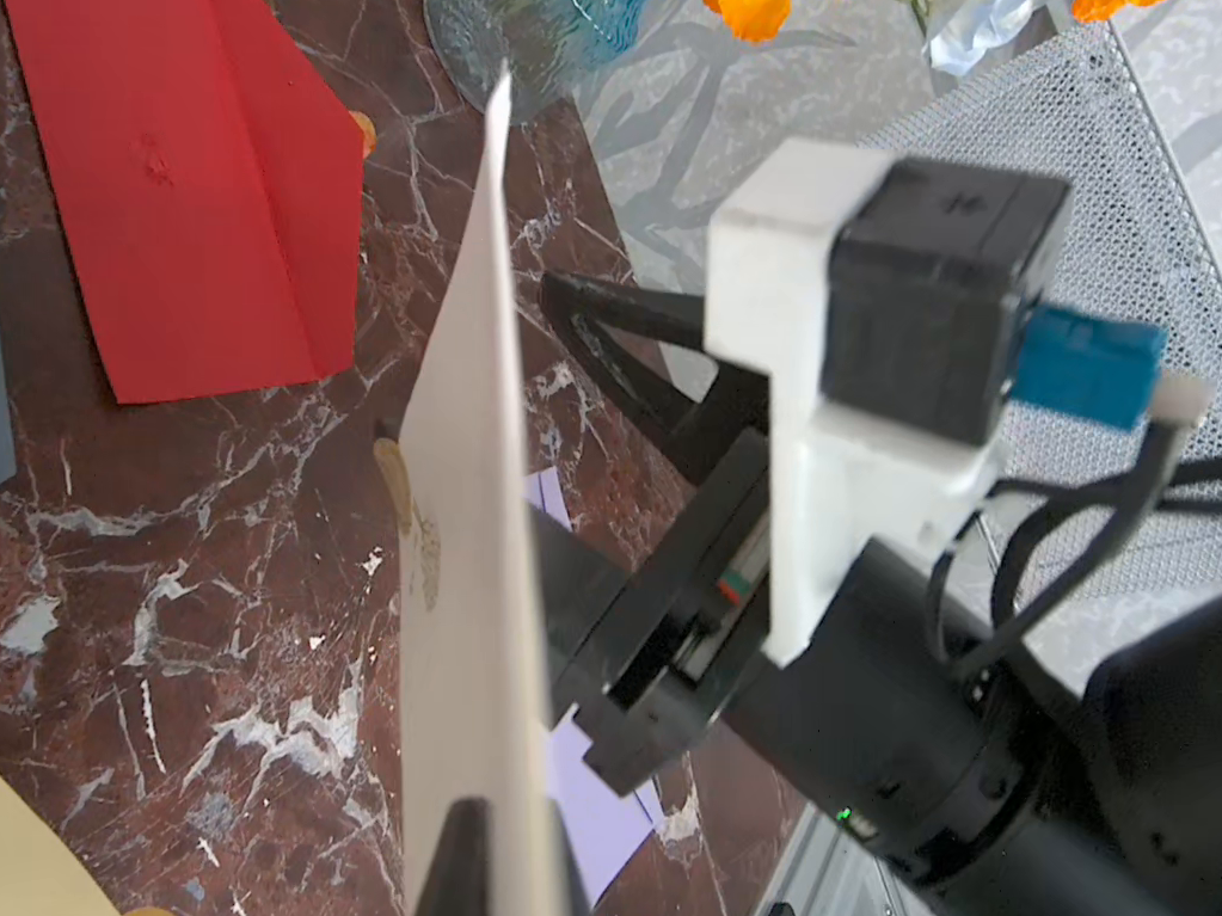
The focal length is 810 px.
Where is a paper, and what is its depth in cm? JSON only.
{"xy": [203, 141], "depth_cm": 40.0}
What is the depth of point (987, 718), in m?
0.167
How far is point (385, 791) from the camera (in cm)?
36.7
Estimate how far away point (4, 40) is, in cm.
33.7
